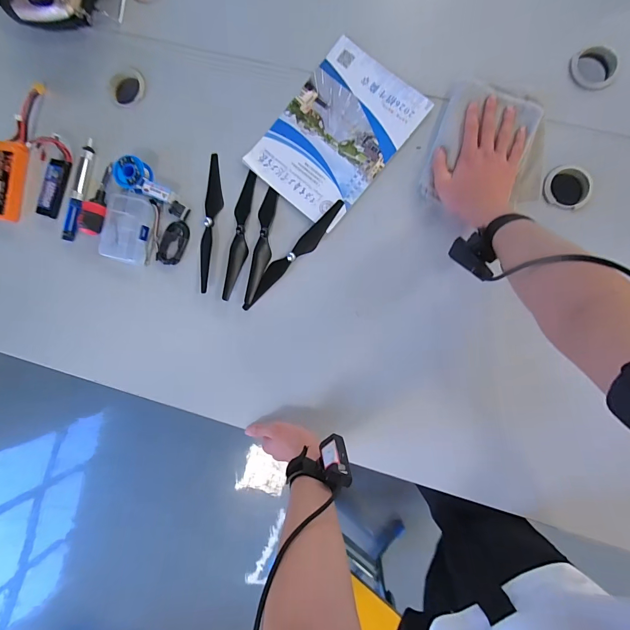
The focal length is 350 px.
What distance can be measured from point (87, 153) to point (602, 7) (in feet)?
4.091

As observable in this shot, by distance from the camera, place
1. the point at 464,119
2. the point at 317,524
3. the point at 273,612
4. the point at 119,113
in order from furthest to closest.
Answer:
the point at 119,113, the point at 464,119, the point at 317,524, the point at 273,612

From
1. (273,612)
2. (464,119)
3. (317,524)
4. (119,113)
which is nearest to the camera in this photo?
(273,612)

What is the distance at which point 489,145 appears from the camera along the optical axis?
0.509 metres

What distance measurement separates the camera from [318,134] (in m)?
0.561

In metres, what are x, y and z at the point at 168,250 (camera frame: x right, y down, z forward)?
(-0.249, -0.109, 0.590)

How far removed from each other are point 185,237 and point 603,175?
0.798 metres

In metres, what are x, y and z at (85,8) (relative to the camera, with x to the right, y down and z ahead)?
(-0.349, -0.466, 0.530)

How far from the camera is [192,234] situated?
0.584 meters

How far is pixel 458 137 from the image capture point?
524 mm

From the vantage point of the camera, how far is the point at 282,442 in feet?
1.801

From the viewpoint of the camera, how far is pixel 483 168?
0.499 meters

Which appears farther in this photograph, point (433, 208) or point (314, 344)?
point (314, 344)

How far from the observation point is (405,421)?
1.881ft

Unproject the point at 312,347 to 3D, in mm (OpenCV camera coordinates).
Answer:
(-4, 56, 597)

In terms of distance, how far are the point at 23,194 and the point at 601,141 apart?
3.496 ft

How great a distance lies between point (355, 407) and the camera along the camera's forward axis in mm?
591

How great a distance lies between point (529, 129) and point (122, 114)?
0.651 m

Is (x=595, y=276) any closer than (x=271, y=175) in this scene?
Yes

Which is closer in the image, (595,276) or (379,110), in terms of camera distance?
(595,276)

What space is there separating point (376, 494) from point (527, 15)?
1.597m

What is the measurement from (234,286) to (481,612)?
557 millimetres

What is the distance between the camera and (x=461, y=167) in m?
0.510
